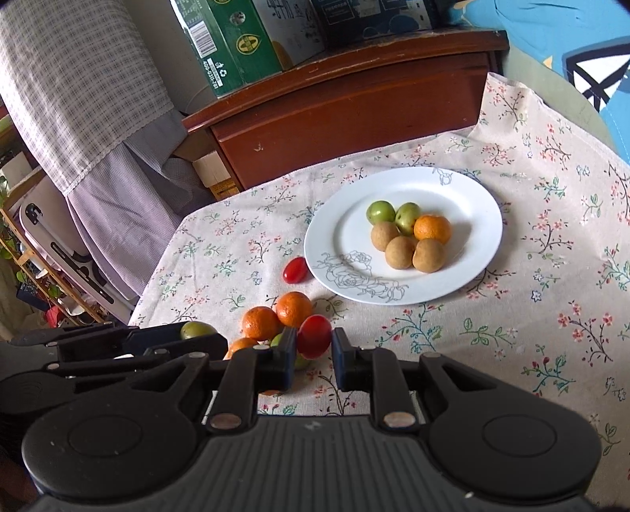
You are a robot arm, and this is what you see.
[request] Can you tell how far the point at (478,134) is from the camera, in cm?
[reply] 36.3 cm or so.
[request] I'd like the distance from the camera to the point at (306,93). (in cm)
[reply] It's about 37.0 cm away.
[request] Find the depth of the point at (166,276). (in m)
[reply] Close to 0.404 m.
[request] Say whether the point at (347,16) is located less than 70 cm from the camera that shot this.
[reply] yes
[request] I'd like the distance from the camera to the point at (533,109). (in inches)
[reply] 9.8 in or so.
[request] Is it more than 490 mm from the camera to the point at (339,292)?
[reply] no
